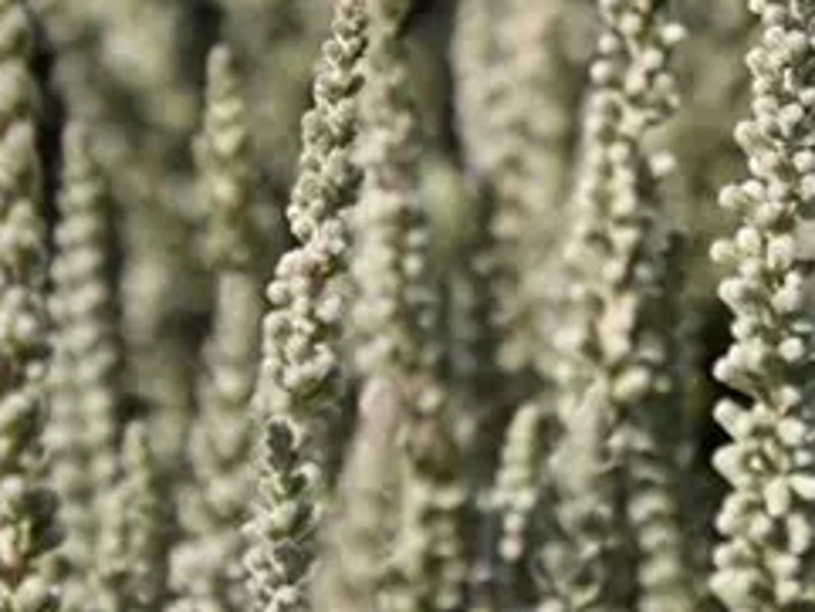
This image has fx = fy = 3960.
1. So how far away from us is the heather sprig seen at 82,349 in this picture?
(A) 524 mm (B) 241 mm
A
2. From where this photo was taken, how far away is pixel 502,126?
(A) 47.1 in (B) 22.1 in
B
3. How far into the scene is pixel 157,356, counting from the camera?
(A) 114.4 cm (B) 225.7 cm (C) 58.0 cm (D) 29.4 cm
C
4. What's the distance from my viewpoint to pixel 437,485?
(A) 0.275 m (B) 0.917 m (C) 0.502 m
C
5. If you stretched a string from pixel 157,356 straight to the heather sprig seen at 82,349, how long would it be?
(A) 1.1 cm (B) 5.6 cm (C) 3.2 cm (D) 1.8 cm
B
